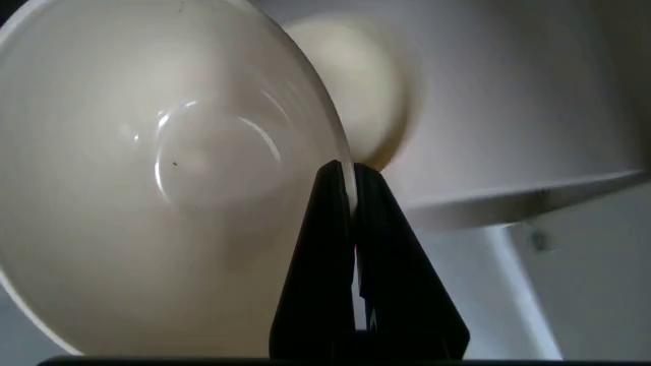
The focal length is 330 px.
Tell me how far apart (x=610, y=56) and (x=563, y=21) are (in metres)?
0.038

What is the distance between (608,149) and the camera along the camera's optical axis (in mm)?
199

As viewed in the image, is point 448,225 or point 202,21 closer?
point 202,21

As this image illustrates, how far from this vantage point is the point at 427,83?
0.782ft

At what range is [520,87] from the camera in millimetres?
221

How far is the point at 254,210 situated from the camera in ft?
0.520

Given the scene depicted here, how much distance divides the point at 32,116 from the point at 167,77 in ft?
0.172

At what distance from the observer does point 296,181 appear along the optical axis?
14.9 cm

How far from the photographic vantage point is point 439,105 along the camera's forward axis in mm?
233

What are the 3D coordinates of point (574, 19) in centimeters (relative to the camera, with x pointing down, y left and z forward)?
(-10.7, -16.5, 21.8)

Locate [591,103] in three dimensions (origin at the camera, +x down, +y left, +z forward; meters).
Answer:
(-0.049, -0.168, 0.207)

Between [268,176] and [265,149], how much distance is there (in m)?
0.012

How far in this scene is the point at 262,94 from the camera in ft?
0.478

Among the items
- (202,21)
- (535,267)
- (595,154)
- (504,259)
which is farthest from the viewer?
(504,259)

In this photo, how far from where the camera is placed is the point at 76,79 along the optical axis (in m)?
0.132

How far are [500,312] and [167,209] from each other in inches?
21.93

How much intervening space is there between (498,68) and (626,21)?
0.067 m

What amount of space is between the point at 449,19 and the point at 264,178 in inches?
7.48

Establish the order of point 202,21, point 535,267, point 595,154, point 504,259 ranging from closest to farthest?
point 202,21, point 595,154, point 535,267, point 504,259

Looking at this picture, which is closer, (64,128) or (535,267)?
(64,128)

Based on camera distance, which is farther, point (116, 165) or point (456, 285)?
point (456, 285)

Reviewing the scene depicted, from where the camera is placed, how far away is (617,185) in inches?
8.13

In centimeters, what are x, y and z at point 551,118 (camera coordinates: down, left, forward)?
(-4.0, -14.6, 21.2)
